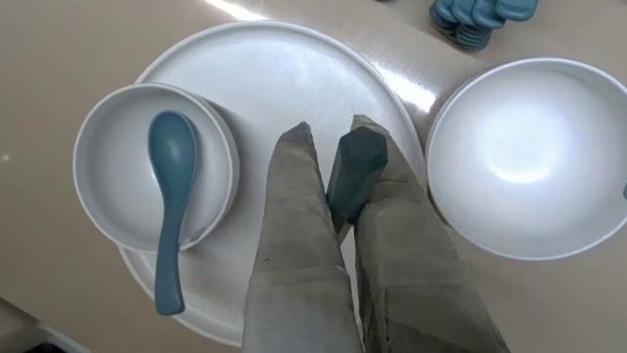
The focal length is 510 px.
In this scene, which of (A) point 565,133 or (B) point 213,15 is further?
(B) point 213,15

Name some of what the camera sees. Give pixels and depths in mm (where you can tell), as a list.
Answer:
- blue spoon [172, 194]: 370 mm
- small white bowl [123, 171]: 376 mm
- large white plate [279, 70]: 370 mm
- single grey-blue chopstick [356, 167]

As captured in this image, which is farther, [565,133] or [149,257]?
[149,257]

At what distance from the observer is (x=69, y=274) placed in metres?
0.437

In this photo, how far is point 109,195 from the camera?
369mm

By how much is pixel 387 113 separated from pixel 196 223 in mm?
159

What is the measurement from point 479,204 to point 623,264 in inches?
4.77

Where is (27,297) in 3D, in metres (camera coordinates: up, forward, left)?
(-0.110, 0.448, 0.259)

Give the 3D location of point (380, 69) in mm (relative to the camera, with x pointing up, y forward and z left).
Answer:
(77, 363, -48)

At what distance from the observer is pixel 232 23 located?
379 mm

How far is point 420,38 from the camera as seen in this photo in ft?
1.167

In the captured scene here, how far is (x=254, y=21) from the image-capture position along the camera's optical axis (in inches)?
14.35

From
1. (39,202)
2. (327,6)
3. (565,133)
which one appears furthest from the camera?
(39,202)

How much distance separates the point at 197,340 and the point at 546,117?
12.49 inches

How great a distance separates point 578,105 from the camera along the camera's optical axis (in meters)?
0.296

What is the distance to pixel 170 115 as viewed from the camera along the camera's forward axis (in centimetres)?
35.7

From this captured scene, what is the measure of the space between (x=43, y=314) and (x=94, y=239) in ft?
0.302

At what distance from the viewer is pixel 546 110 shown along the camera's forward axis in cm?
31.0
